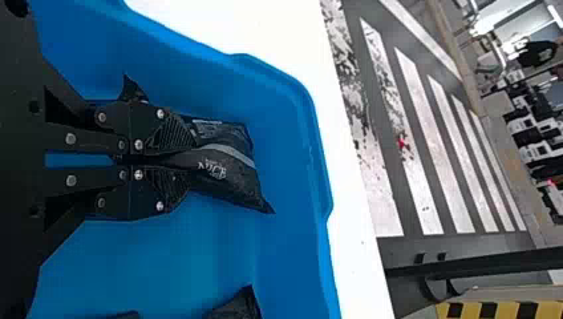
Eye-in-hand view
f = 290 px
The camera is separated from point [426, 162] by 109.8 inches.
The distance between the lens and point [347, 156] is 16.2 inches.
In camera coordinates, point [268, 21] has a depth of 16.1 inches.
The distance separating point [466, 124] and point [408, 141] is roughly 105.7 inches.
Point [348, 273] has a depth from the camera of 12.8 inches.
The scene depth at point [466, 124] is 181.8 inches.
In this photo, of point [211, 227] and point [408, 141], the more distant one is point [408, 141].
